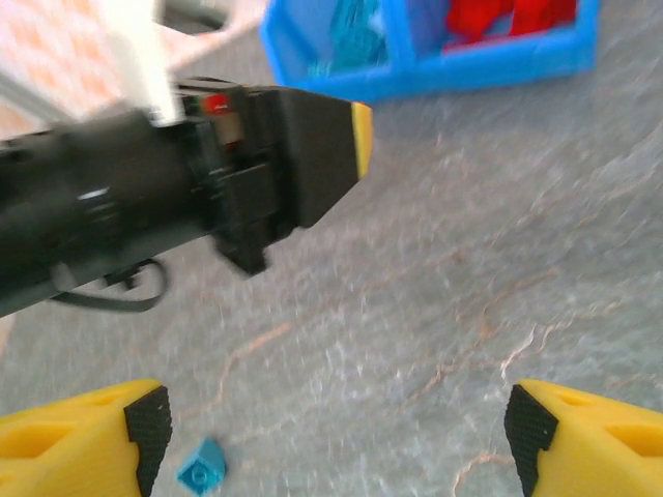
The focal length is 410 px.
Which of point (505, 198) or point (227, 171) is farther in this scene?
point (505, 198)

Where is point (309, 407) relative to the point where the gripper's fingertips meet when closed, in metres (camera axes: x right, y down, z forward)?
(-0.024, 0.109, 0.266)

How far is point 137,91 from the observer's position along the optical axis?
147 millimetres

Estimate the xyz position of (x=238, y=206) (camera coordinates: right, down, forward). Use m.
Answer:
(-0.034, -0.013, 0.141)

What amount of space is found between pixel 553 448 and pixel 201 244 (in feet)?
1.60

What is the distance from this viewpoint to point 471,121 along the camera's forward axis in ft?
1.27

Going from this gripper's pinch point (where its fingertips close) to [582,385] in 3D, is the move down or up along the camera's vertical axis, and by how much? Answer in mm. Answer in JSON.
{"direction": "down", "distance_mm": 59}

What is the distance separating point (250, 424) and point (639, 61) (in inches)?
18.28

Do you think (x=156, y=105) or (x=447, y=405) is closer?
(x=156, y=105)

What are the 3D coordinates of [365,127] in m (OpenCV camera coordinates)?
(0.013, -0.053, 0.181)

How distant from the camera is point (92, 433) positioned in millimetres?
66

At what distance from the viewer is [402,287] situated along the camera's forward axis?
35.9 centimetres

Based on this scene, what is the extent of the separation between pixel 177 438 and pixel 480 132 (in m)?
0.43

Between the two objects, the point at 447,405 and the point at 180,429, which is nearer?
the point at 447,405

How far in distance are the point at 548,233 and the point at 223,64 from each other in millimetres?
561

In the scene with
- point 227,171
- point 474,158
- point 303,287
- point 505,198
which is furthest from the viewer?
point 303,287

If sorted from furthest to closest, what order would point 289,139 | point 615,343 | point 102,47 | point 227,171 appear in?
point 102,47, point 615,343, point 289,139, point 227,171

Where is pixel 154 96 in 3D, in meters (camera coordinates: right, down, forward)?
(-0.061, -0.050, 0.136)

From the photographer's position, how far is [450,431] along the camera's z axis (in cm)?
29.8

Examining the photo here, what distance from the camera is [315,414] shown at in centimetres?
35.3

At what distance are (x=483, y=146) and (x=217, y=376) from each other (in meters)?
0.35

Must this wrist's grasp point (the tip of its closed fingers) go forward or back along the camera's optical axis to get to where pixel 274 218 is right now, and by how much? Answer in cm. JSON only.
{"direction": "forward", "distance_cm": 7.8}

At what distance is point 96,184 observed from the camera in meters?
0.13

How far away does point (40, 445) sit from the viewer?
7.0cm

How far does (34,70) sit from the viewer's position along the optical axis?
77.6cm

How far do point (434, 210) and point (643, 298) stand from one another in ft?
0.55

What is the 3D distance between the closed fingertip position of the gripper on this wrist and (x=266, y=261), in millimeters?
73
